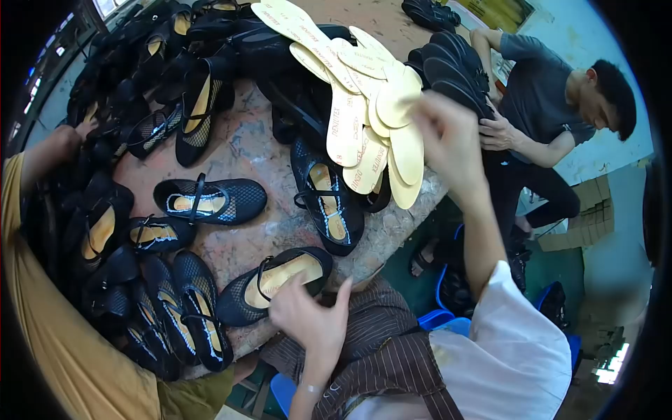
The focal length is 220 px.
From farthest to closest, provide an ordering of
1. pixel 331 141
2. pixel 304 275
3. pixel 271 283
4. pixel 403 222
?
pixel 403 222
pixel 271 283
pixel 304 275
pixel 331 141

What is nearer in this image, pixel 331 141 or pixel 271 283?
pixel 331 141

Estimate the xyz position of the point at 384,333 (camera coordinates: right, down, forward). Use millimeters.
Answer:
(105, 239, 372)

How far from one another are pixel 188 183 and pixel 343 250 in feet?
1.185

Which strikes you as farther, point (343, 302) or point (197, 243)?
point (197, 243)

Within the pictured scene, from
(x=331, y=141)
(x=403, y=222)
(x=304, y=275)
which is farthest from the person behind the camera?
(x=403, y=222)

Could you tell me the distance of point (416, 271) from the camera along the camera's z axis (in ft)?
3.561

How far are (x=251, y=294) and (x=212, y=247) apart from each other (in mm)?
121

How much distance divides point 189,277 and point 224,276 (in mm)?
75

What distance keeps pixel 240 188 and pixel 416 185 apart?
302mm

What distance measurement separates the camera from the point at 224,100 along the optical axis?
41.0cm

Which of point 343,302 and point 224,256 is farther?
point 224,256

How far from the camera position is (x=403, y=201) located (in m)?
0.304

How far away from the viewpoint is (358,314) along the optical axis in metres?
0.431

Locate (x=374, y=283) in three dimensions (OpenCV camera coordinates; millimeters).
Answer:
(101, 164, 479)

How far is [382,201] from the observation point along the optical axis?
14.62 inches

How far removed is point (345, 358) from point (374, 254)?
8.43 inches

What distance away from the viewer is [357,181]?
27.9 cm

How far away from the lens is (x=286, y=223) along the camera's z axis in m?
0.402

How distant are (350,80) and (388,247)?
0.312 metres

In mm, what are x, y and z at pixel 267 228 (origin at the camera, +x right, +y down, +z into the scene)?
(-121, 29, 399)

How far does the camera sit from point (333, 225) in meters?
0.400

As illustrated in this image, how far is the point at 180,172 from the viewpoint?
0.395 m
